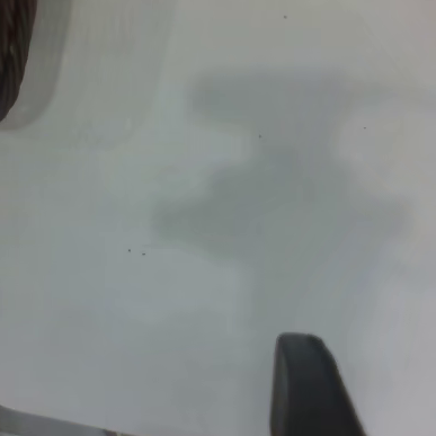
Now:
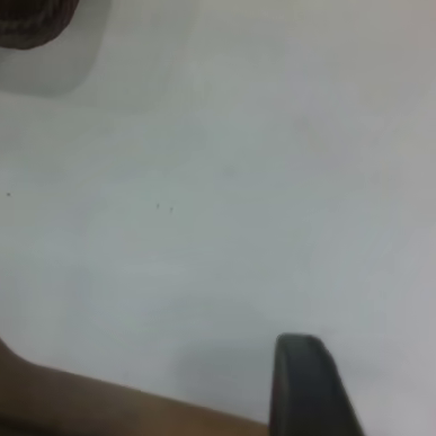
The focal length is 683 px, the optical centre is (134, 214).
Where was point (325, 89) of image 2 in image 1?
[318, 111]
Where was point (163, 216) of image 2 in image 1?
[140, 260]
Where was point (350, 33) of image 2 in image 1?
[351, 41]
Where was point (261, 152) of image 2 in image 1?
[245, 187]
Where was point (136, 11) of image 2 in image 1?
[100, 23]
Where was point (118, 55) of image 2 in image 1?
[82, 78]
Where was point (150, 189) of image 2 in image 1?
[124, 232]
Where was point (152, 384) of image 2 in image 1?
[134, 428]
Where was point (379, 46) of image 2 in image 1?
[383, 57]
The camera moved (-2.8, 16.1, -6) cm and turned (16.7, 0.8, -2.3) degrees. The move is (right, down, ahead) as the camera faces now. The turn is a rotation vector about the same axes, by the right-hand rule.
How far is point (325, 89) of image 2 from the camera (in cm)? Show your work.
Same point in image 1: (318, 111)
Lens distortion: small
Corrected for the turn = (318, 111) rotated by (-16.7, -0.8, 2.3) degrees = (308, 319)
Disparity in y = 319 - 89 = 230 px
Pixels from centre = 319 - 214 = 105 px
Depth = (focal length · move down - pixels from centre · move ahead) / disparity = (683 · 16.1 - 105 · (-6)) / 230 = (10996.3 - (-630)) / 230 = 11626.3 / 230 = 50.5 cm
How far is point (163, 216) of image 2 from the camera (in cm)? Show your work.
Same point in image 1: (140, 260)
Lens distortion: small
Corrected for the turn = (140, 260) rotated by (-16.7, -0.8, 2.3) degrees = (124, 470)
Disparity in y = 470 - 216 = 254 px
Pixels from centre = 470 - 214 = 256 px
Depth = (focal length · move down - pixels from centre · move ahead) / disparity = (683 · 16.1 - 256 · (-6)) / 254 = (10996.3 - (-1536)) / 254 = 12532.3 / 254 = 49.3 cm
